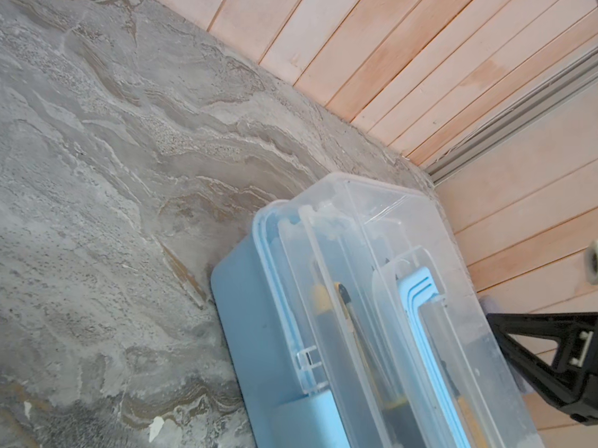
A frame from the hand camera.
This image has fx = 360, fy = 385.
Question: Of the spot at 272,217 and the spot at 230,242, which is a longer way from the camera?
Answer: the spot at 230,242

Question: Is the spot at 592,401 in front of the spot at 314,349, as seen from the camera?
Answer: nope

Question: What is the distance between the spot at 314,349 and the spot at 494,295, measured point to point in inches?
Answer: 25.7 in

Question: Please report the distance between the lens and the spot at 217,446. Measure in inches.
Answer: 8.2 in

Question: how far between the spot at 592,401 and the spot at 115,231
Measure in inches.
Answer: 13.6 in

